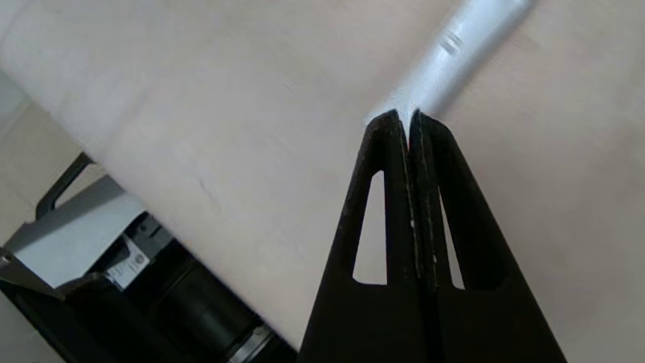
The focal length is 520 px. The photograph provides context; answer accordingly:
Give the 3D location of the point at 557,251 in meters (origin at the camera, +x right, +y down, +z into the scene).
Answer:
(0.066, 0.020, 0.140)

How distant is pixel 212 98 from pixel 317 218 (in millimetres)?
51

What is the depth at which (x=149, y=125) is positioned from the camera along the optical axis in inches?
6.72

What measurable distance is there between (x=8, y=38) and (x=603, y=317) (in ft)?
0.693

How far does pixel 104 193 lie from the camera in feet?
2.576

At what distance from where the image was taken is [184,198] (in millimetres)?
167

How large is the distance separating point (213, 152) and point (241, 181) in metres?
0.013

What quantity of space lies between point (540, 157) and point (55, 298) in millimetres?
423

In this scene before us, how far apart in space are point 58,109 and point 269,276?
0.304 feet

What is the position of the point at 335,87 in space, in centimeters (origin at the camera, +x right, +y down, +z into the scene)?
(0.4, -2.9, 15.6)

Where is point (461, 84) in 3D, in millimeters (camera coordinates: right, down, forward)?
(41, -28, 146)

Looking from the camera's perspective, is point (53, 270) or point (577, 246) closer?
point (577, 246)

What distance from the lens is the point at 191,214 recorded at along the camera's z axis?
0.166 metres

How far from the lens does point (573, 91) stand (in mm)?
138

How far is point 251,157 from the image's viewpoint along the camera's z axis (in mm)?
163

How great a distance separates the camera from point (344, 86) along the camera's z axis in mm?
155

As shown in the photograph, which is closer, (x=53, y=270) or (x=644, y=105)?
(x=644, y=105)

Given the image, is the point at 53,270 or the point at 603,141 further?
the point at 53,270

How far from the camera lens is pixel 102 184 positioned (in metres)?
0.797

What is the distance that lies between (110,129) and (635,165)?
0.160m

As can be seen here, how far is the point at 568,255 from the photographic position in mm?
140
